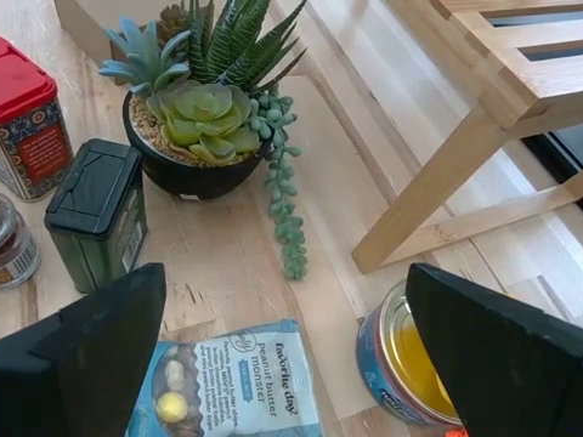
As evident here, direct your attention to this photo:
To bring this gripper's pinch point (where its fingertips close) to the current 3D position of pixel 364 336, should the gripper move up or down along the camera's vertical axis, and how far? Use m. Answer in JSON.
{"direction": "down", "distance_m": 0.056}

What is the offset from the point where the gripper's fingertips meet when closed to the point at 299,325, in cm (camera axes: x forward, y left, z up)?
(15.6, -0.5, -5.4)

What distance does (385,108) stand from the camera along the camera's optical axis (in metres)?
0.418

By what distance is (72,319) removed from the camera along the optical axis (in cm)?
6.6

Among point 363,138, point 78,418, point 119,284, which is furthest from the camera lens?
point 363,138

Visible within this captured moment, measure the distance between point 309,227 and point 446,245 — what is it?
11.9 centimetres

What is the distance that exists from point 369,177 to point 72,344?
32.2 centimetres

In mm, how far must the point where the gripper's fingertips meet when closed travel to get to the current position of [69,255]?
143

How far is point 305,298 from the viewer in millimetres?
278

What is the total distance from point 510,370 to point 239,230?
23.3 cm

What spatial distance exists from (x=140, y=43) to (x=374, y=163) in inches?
8.84

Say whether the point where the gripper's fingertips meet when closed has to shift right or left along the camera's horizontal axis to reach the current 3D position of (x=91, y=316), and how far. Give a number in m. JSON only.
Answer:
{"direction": "left", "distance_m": 0.036}

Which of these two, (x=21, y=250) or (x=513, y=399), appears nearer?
(x=513, y=399)

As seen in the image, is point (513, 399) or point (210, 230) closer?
point (513, 399)

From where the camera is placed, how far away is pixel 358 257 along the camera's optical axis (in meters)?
0.301

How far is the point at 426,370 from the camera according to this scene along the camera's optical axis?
0.745 feet

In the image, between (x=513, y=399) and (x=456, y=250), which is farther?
(x=456, y=250)

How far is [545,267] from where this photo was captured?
35.6 cm

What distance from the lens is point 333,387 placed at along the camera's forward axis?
0.821ft

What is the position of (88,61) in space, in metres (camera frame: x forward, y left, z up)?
(0.341, 0.186, 0.144)

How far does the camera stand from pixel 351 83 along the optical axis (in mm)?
426

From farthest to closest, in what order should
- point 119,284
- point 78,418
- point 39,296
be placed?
point 39,296
point 119,284
point 78,418

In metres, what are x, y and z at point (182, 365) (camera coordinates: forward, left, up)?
(0.211, 0.060, -0.081)

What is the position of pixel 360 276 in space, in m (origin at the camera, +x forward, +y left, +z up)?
(0.301, -0.050, -0.043)

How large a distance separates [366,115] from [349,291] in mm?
195

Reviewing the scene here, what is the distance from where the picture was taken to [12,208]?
0.203 metres

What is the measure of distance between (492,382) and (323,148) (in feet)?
0.981
